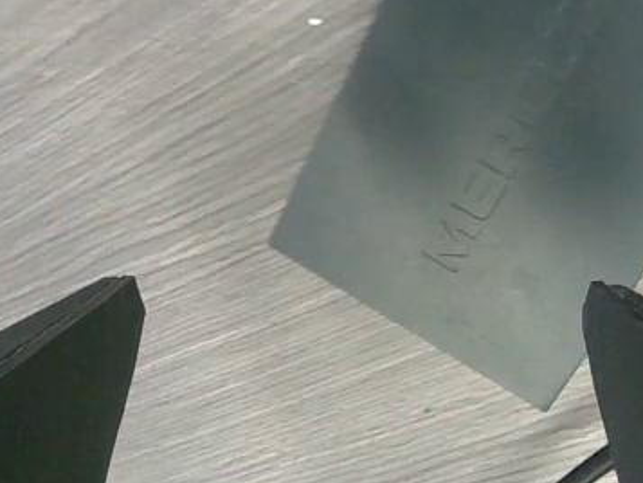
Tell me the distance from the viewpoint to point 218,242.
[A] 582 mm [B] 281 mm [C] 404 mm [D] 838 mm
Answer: B
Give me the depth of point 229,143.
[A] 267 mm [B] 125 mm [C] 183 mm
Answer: A
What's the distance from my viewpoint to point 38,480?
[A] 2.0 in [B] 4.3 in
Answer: B
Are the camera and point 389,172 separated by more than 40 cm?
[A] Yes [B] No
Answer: B
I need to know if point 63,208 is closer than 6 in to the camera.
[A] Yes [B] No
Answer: B
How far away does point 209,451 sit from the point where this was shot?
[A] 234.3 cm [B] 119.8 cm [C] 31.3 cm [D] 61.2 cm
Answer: C
